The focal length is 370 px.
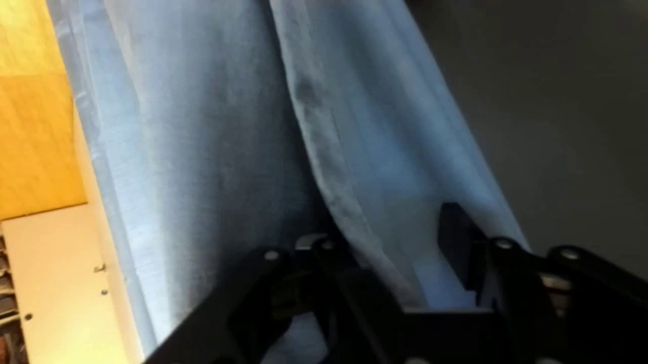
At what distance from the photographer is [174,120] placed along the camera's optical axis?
134 mm

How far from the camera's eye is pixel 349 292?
9.3cm

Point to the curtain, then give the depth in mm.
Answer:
(217,126), 139 mm

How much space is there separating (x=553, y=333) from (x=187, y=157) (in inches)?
4.70

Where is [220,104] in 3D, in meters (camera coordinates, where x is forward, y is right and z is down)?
(0.140, -0.040, -0.030)

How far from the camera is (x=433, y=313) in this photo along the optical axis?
95mm

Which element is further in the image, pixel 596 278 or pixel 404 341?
pixel 596 278

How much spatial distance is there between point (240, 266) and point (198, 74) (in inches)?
2.90

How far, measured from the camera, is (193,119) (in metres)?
0.14

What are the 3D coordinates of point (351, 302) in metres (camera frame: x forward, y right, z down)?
(0.089, 0.006, 0.029)

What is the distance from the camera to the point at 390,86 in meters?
0.17

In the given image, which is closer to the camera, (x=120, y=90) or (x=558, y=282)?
(x=558, y=282)

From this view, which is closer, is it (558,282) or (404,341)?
(404,341)

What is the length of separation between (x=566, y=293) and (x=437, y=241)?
0.200 feet

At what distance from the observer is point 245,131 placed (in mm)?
144

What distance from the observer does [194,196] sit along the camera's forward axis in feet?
0.44

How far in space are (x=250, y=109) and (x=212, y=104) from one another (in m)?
0.01

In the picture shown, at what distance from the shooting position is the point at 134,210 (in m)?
0.33
